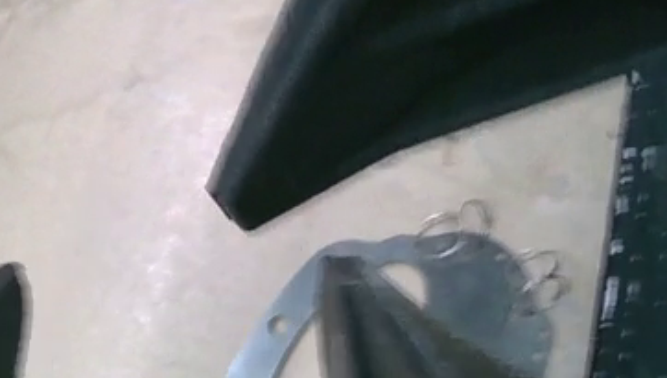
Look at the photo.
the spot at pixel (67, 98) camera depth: 444 millimeters.
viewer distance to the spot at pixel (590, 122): 399 millimeters.
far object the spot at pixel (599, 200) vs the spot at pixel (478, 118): The spot at pixel (599, 200).
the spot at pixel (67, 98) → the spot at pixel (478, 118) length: 363 millimeters.
